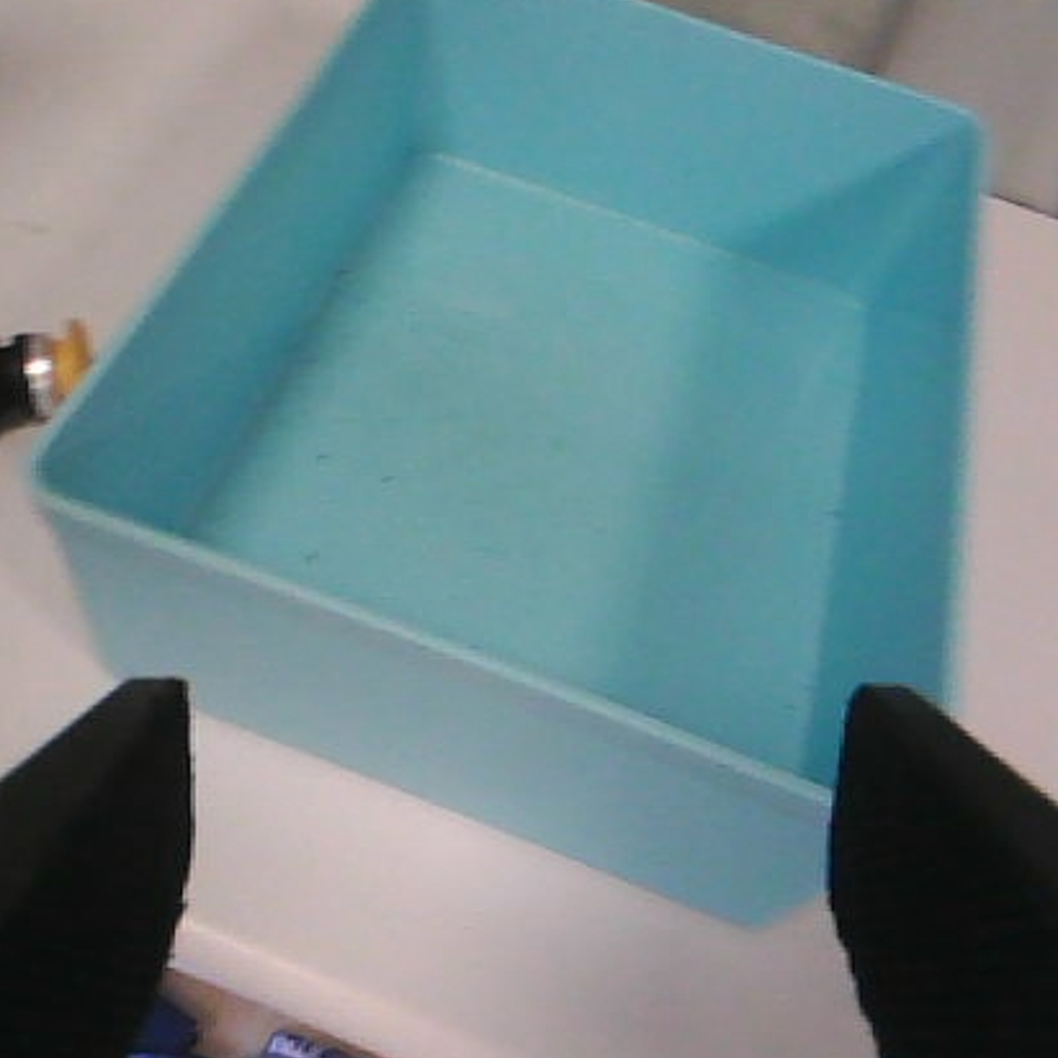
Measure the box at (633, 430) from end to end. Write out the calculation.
Actual size ~ 23.8 cm
Endpoints: (191, 254), (956, 559)
Size in pixels = sqrt((956 - 191)**2 + (559 - 254)**2) = 824 px
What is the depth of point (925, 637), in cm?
35.6
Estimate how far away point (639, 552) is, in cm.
45.8
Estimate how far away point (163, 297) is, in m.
0.355
